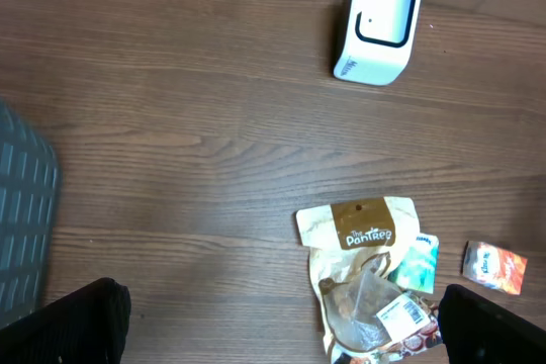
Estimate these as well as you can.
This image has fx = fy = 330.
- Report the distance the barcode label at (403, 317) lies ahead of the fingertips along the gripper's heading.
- 19.4 cm
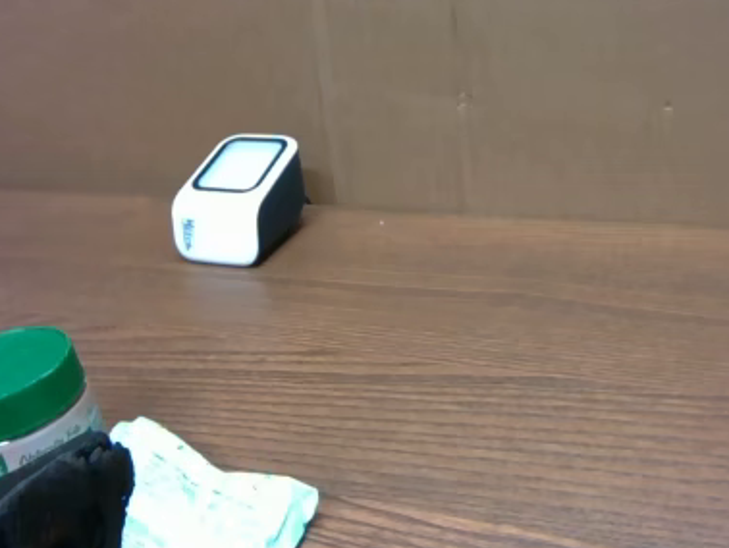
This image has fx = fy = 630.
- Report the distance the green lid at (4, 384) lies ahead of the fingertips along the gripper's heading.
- 15.9 cm
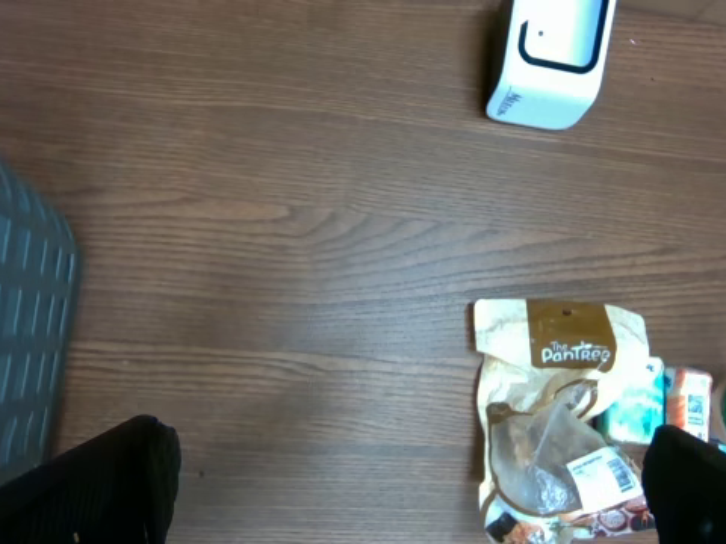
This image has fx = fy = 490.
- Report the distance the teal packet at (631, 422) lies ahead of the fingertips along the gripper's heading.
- 24.9 cm
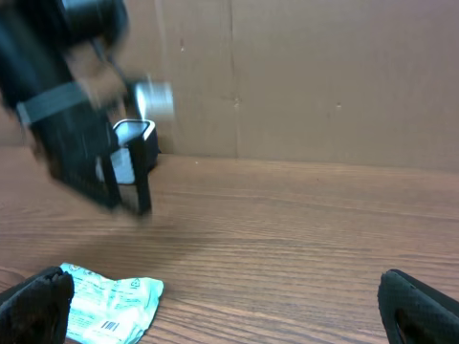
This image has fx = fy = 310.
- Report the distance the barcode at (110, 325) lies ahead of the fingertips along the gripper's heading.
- 12.3 cm
